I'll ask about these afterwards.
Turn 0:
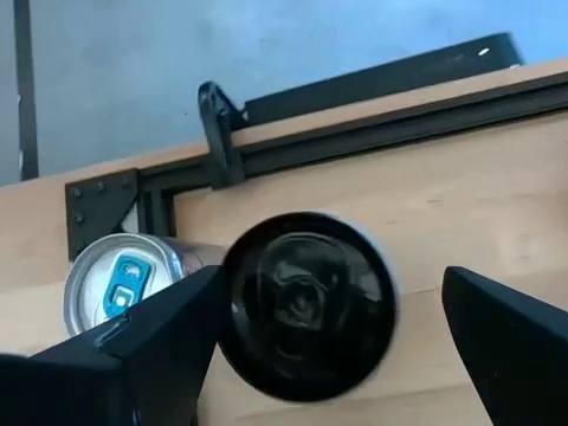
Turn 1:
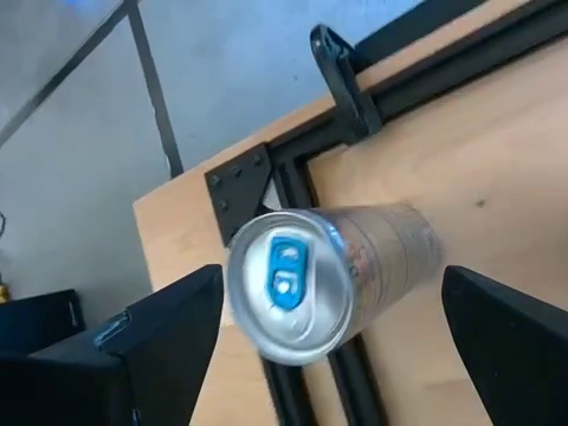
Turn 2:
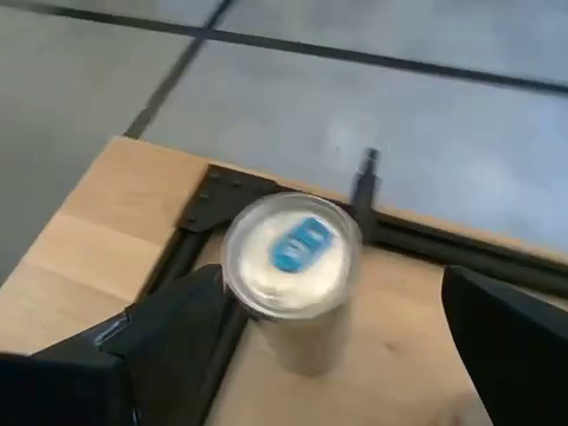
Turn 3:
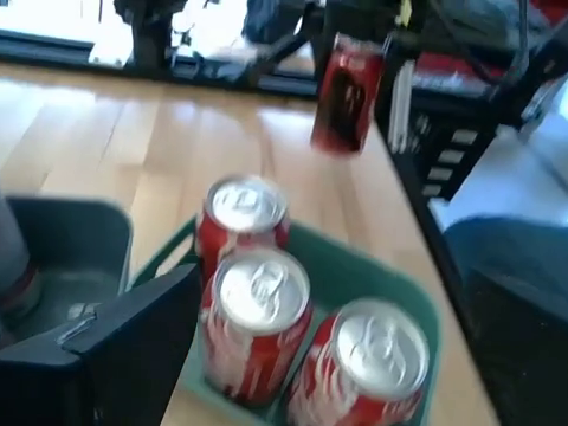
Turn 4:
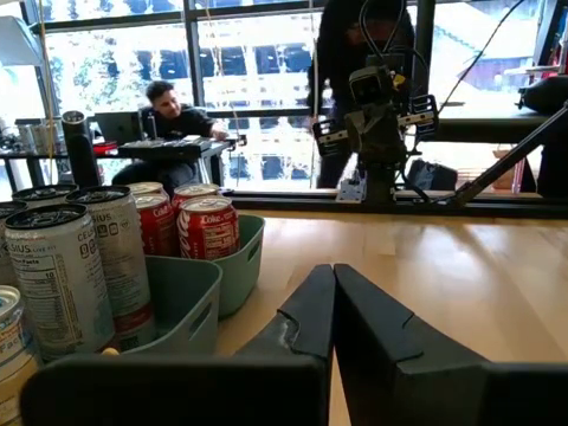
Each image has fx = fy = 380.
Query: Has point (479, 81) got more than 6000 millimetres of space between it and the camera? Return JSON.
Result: {"estimate": false}
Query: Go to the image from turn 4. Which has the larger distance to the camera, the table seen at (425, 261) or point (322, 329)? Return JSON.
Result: {"estimate": "table seen at (425, 261)"}
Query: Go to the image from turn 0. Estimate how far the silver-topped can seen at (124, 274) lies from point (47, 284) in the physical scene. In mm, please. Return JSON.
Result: {"estimate_mm": 208}
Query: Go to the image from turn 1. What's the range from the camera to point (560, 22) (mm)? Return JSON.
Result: {"estimate_mm": 189}
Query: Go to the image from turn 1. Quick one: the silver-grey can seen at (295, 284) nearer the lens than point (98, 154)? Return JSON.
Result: {"estimate": true}
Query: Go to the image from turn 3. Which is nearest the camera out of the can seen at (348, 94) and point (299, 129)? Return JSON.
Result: {"estimate": "can seen at (348, 94)"}
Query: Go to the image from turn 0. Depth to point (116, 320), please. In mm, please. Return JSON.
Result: {"estimate_mm": 72}
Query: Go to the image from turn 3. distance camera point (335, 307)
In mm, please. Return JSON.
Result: {"estimate_mm": 351}
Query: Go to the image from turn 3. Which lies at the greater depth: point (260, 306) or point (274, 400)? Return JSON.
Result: {"estimate": "point (274, 400)"}
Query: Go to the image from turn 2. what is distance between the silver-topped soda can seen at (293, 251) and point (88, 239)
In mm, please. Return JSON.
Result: {"estimate_mm": 235}
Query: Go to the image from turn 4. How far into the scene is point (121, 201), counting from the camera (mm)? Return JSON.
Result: {"estimate_mm": 339}
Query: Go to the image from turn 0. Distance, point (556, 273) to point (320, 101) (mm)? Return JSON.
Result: {"estimate_mm": 471}
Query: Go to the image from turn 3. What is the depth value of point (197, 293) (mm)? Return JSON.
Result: {"estimate_mm": 104}
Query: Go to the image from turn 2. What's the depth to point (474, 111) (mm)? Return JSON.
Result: {"estimate_mm": 1447}
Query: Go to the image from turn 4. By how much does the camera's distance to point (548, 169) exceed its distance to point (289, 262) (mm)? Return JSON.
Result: {"estimate_mm": 377}
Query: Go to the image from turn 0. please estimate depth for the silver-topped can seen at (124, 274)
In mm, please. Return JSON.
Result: {"estimate_mm": 147}
